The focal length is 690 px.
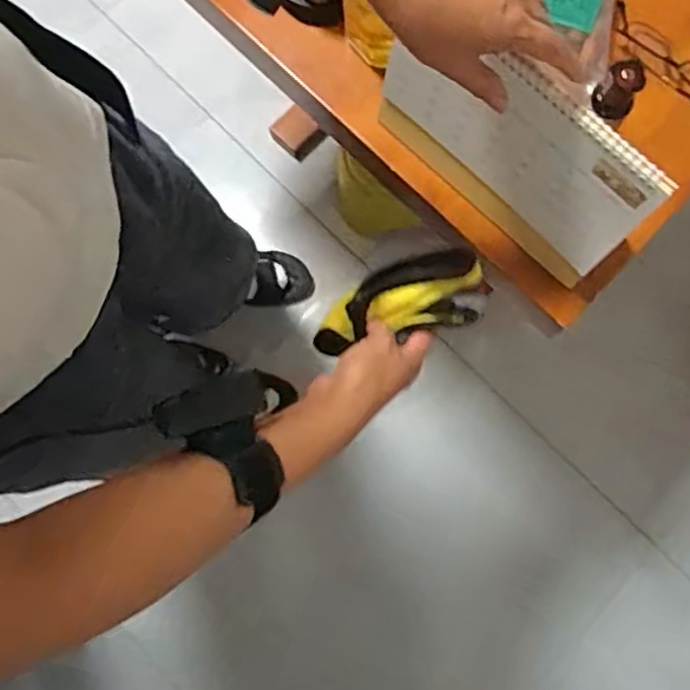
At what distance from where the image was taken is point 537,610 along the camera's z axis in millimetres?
1380

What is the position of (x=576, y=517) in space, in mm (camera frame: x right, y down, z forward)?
(461, 339, 1357)

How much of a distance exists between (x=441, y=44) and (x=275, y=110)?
1081 millimetres

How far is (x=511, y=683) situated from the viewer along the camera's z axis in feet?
4.474

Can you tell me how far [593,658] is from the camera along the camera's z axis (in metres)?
1.330

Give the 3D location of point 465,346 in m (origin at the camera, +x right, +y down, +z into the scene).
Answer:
(0.247, 0.001, 1.390)

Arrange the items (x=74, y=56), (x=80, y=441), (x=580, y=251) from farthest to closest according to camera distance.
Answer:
(x=80, y=441)
(x=580, y=251)
(x=74, y=56)

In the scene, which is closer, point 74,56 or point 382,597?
point 74,56

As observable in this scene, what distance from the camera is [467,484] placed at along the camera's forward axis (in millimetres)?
1437

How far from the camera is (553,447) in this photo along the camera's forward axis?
1.360 metres

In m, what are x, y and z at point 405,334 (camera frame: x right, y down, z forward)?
(0.054, -0.010, 0.601)

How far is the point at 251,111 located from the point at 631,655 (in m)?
1.314

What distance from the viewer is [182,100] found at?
4.815 ft

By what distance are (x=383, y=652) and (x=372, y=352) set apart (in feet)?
3.591

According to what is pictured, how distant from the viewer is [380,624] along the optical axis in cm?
145.7

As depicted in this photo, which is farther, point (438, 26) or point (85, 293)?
point (85, 293)

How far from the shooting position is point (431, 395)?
1.418 m

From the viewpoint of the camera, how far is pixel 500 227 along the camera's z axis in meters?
0.665

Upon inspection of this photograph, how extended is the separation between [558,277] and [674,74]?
0.259 meters

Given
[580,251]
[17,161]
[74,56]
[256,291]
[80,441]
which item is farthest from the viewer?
[256,291]

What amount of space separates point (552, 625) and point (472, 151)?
1085mm

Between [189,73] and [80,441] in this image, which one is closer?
[80,441]

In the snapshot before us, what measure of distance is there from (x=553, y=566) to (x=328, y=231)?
81.2 centimetres
